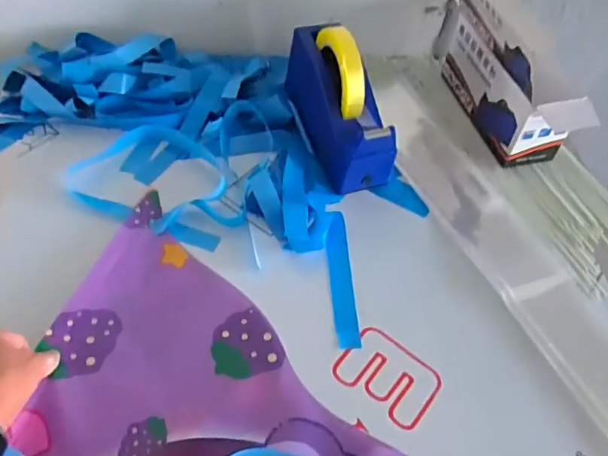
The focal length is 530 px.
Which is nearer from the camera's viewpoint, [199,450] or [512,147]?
[199,450]

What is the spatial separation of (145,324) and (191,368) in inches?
2.61

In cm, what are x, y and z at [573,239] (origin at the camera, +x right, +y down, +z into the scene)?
(31.7, 1.4, 62.7)

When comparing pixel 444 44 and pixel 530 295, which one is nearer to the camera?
pixel 530 295

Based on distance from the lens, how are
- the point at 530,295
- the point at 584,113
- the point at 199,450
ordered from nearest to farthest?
the point at 199,450, the point at 530,295, the point at 584,113

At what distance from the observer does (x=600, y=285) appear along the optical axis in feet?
1.93

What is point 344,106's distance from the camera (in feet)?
2.03

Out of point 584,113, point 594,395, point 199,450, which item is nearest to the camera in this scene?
point 199,450

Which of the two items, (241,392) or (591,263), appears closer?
(241,392)

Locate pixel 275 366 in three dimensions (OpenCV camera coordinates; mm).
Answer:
(-27, 132, 506)

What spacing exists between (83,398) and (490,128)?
0.57 meters

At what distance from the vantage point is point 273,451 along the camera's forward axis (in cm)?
43.9

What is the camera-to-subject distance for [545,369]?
51.4cm

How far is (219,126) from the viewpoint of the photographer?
2.218 feet

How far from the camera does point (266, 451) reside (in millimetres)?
439

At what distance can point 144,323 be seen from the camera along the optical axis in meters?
0.52

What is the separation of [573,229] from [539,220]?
41mm

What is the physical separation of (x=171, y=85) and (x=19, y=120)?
0.653ft

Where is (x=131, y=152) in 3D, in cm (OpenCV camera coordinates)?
(-21.7, -9.5, 66.9)

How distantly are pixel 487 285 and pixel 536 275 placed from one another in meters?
0.06

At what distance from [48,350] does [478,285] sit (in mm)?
433

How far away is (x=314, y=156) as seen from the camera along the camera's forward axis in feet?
2.21

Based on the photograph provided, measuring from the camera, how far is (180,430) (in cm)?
46.0
